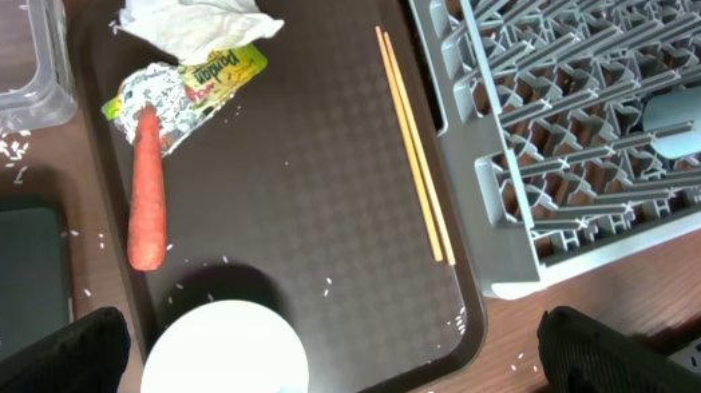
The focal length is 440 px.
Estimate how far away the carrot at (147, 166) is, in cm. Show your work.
True size ≈ 13.3 cm
Endpoints: (147, 106), (147, 270)
Size in the image = 270 - 106 = 164 px
Distance = focal length × true size / size in the image = 440 × 13.3 / 164 = 35.7 cm
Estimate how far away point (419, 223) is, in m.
0.421
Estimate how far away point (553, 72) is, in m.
0.468
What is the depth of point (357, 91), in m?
0.422
